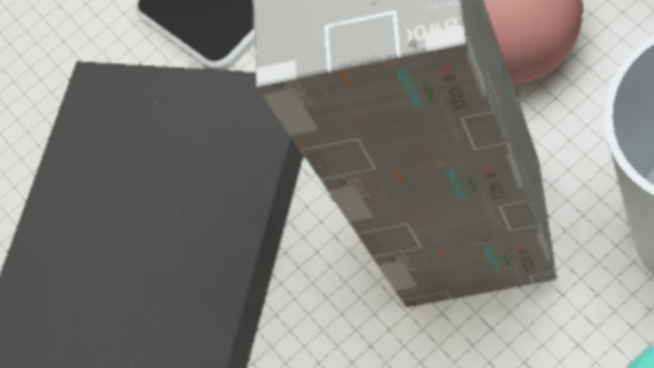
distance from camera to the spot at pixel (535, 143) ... 0.65 meters
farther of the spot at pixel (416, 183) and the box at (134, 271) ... the box at (134, 271)
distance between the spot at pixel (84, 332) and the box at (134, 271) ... 0.04 meters
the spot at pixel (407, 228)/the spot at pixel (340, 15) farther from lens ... the spot at pixel (407, 228)
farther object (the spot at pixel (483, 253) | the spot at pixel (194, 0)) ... the spot at pixel (194, 0)
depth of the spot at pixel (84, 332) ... 0.65 meters
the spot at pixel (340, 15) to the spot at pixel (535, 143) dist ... 0.21 meters
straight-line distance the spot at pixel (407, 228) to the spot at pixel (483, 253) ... 0.04 meters
